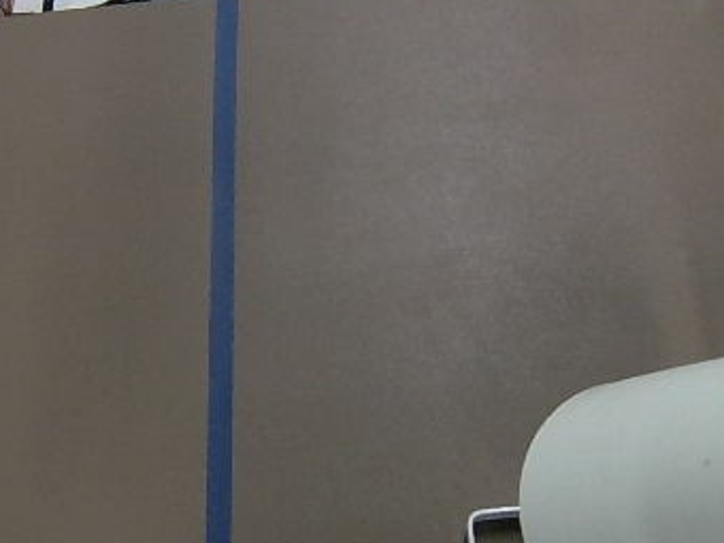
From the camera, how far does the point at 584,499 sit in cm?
24.2

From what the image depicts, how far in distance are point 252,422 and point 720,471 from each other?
0.21 meters

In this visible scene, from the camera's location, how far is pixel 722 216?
0.40 m

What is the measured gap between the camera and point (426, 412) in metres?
0.38

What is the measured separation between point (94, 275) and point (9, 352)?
0.05m

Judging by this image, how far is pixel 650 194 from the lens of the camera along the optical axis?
0.41 m

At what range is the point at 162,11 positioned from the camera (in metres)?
0.46

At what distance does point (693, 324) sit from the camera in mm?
385

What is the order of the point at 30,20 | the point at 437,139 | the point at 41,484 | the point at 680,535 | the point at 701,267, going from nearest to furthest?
the point at 680,535 < the point at 41,484 < the point at 701,267 < the point at 437,139 < the point at 30,20

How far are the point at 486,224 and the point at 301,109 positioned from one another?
0.10m

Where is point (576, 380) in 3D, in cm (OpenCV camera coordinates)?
(8.0, 4.1, 37.7)

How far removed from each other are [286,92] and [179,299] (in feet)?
0.34

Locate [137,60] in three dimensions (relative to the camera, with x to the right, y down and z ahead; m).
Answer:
(-0.102, -0.095, 0.447)

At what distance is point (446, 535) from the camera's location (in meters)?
0.36

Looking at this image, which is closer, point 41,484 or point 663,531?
point 663,531

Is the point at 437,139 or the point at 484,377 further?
the point at 437,139

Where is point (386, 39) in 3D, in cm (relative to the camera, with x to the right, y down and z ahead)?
(1.0, -10.1, 44.4)

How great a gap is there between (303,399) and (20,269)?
0.444 ft

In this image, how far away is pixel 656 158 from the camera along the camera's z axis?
1.359 feet

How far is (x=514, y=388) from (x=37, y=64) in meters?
0.26

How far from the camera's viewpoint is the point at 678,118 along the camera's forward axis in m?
0.42

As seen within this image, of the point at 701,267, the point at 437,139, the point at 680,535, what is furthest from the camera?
the point at 437,139

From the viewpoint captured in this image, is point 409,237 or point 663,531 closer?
point 663,531
